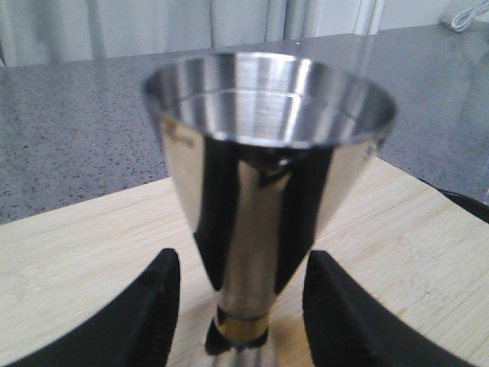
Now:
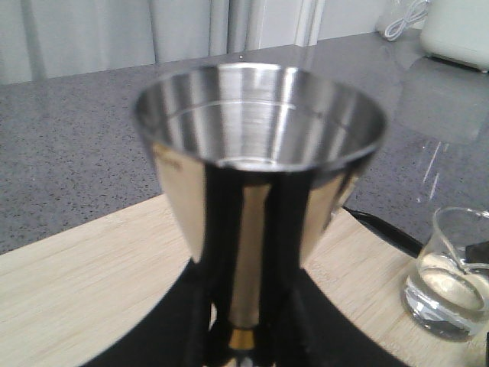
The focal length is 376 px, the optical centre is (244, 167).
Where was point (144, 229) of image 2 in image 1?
hidden
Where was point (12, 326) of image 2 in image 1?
[70, 277]
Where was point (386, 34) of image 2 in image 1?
[453, 25]
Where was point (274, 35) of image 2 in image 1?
[333, 23]
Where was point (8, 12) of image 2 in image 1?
out of view
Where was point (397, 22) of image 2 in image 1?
[466, 12]
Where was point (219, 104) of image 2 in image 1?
moved
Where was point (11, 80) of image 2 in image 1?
[72, 59]
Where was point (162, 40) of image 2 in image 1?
[219, 25]
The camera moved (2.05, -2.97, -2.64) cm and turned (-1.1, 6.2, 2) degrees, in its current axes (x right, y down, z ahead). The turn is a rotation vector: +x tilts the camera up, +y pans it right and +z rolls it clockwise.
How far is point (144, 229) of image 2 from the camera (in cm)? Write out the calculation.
Match in image 1: hidden, so can't triangulate
Depth by eye ≈ 25.9 cm
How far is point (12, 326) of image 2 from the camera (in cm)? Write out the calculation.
Match in image 1: (70, 277)
Lens distortion: small
With the camera's turn undone = (70, 277) rotated by (1.1, -6.2, -2) degrees = (23, 282)
Shift in y = 282 - 326 = -44 px
Pixels from centre = 282 - 167 = 115 px
Depth = (focal length * move down - pixels from centre * move ahead) / shift = (376 * (-2.97) - 115 * (-2.64)) / (-44) = (-1116.72 - (-303.6)) / (-44) = -813.12 / (-44) = 18.5 cm
